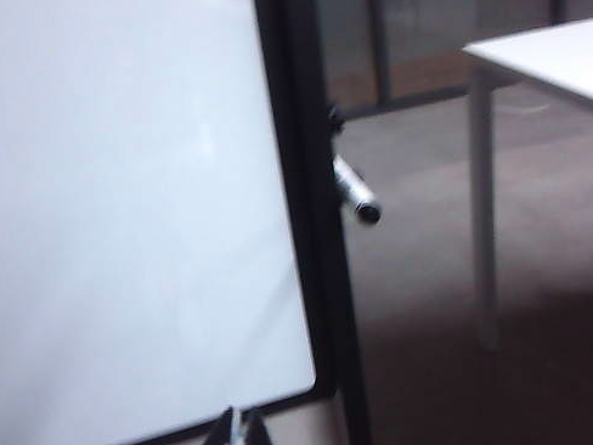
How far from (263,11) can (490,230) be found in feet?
3.52

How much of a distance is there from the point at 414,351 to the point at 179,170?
1212 millimetres

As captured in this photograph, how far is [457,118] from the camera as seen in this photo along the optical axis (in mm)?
2994

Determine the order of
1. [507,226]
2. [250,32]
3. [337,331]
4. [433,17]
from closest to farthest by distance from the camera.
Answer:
1. [250,32]
2. [337,331]
3. [507,226]
4. [433,17]

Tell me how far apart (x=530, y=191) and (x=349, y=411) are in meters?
1.89

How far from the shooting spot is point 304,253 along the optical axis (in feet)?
1.39

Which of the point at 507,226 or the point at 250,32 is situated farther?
the point at 507,226

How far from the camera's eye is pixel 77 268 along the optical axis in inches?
15.43

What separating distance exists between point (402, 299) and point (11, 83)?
1459 millimetres

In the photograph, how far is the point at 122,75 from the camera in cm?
34.5

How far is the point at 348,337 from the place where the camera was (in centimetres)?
44.6

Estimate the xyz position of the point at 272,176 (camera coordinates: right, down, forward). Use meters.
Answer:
(-0.017, -0.033, 0.397)

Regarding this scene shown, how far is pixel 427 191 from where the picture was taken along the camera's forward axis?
2287mm

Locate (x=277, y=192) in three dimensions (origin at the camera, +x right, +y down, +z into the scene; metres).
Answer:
(-0.014, -0.022, 0.403)

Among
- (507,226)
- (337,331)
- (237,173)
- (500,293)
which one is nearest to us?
(237,173)

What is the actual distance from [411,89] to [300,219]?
2.93 metres

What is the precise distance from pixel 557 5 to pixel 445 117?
0.90m

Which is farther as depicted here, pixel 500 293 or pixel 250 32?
pixel 500 293

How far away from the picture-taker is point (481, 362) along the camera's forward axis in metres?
1.39

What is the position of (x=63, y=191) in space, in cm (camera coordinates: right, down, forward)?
(-15.5, -2.1, 36.7)

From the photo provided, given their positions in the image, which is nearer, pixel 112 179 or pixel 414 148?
pixel 112 179

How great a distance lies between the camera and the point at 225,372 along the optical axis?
0.46 m

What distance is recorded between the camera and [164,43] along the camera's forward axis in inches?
13.48
